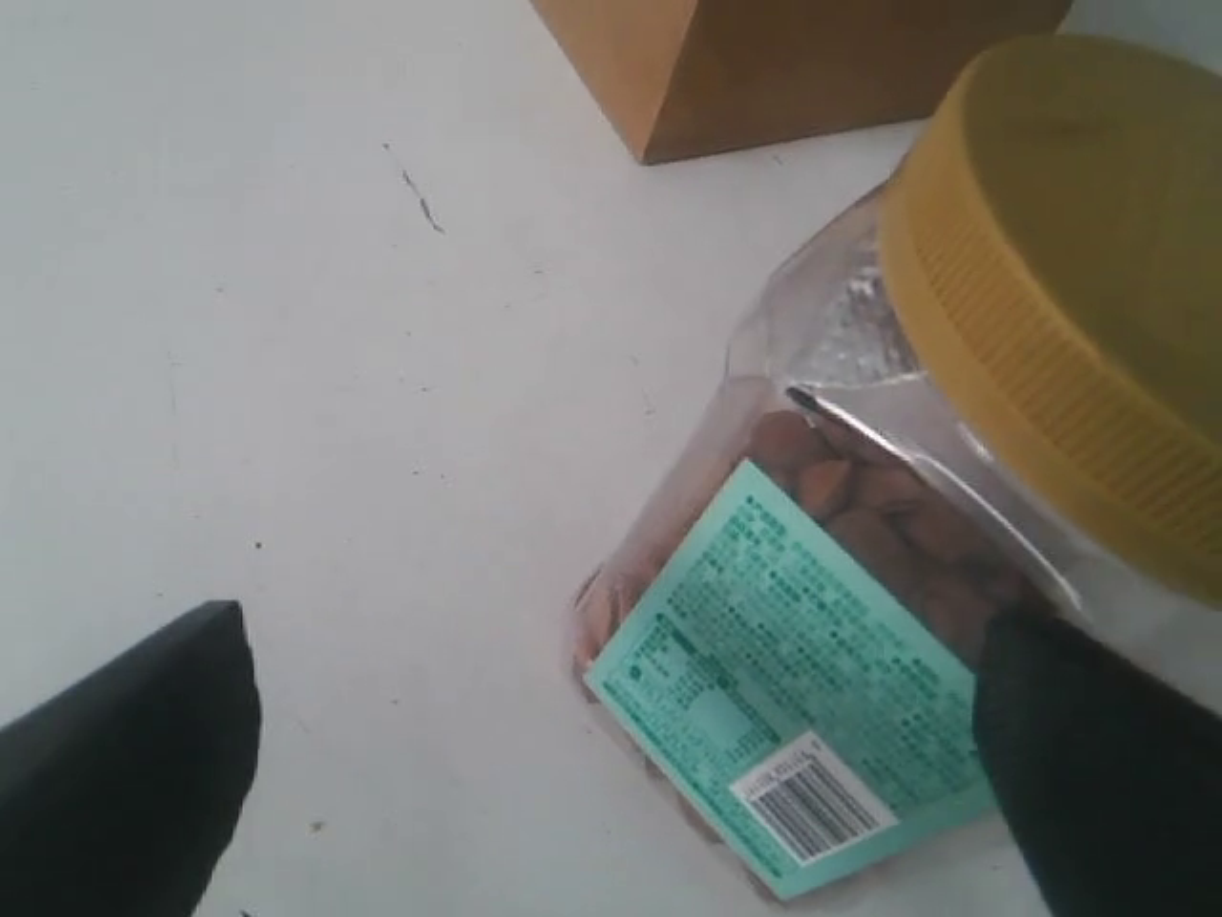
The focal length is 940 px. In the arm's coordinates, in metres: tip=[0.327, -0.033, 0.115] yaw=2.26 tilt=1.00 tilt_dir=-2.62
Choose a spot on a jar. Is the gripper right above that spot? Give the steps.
Jar: at (1045, 300)
Spot straight below the gripper: (485, 843)
Offset right in the picture ≈ 0.032 m
Offset up in the picture ≈ 0.025 m
Picture right, in the arm's axes = (cos(yaw), sin(yaw)) = (cos(2.26), sin(2.26)) = (-0.636, 0.772)
Picture up, in the arm's axes = (-sin(yaw), cos(yaw)) = (-0.772, -0.636)
Move = offset right × picture right + offset up × picture up = 0.032 × (-0.636, 0.772) + 0.025 × (-0.772, -0.636) = (-0.040, 0.009) m
Goal = tip + move = (0.327, -0.033) + (-0.040, 0.009) = (0.287, -0.024) m
Distance to move = √((-0.040)² + 0.009²) = 0.041 m
Lined up (within 0.02 m)? 0.041 ≥ 0.02, so no
